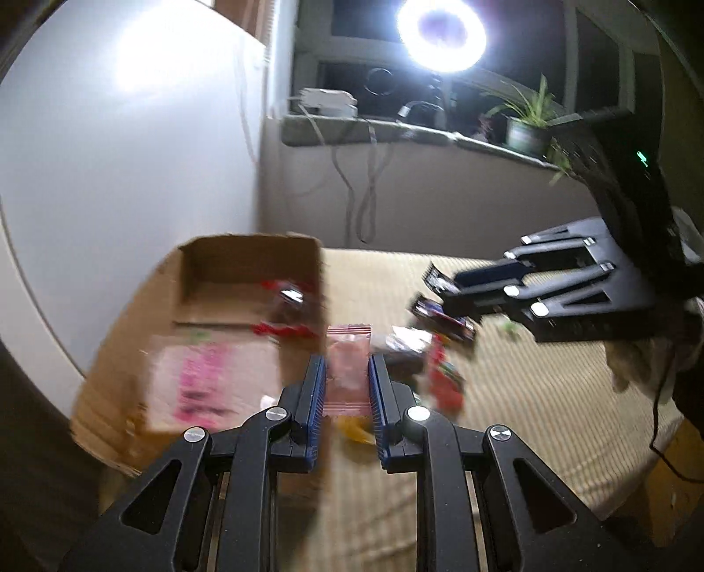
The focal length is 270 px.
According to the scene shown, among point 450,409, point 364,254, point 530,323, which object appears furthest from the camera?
point 364,254

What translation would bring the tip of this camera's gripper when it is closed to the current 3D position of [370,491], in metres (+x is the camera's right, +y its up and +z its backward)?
(0.016, -0.100, -0.015)

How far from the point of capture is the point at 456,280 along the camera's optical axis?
0.601 feet

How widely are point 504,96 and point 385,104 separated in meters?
0.68

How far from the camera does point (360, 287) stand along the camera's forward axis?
0.33m

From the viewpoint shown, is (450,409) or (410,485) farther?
(450,409)

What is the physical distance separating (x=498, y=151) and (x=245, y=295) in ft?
2.33

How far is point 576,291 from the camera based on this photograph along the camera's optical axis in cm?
10.0

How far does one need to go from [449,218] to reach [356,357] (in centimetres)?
67.5

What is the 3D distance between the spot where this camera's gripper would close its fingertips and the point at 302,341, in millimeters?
116

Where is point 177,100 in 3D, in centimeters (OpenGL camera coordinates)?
(-19.5, 22.2, -20.7)

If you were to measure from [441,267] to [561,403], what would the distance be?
10.21 inches

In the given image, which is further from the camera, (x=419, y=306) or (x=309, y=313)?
(x=419, y=306)

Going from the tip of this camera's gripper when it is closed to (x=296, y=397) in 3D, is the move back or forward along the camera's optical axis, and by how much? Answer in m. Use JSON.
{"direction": "back", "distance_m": 0.040}

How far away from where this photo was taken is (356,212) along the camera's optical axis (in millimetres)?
691

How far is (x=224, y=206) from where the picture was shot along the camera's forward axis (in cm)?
42.0

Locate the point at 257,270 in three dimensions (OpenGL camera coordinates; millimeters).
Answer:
(-106, 25, -310)

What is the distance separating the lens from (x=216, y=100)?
299 millimetres

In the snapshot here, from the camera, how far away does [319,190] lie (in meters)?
0.66

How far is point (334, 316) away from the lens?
0.29m

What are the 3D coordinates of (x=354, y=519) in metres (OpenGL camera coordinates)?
(0.005, -0.147, -0.129)

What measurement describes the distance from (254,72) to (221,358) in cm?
56.4

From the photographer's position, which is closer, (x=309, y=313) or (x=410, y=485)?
(x=410, y=485)

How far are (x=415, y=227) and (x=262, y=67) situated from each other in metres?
0.57

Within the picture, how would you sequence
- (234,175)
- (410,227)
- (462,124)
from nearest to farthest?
(234,175)
(410,227)
(462,124)

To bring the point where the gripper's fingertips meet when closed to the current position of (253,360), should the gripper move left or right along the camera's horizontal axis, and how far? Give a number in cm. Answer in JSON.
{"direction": "left", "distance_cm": 6.8}

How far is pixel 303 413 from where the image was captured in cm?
8.0
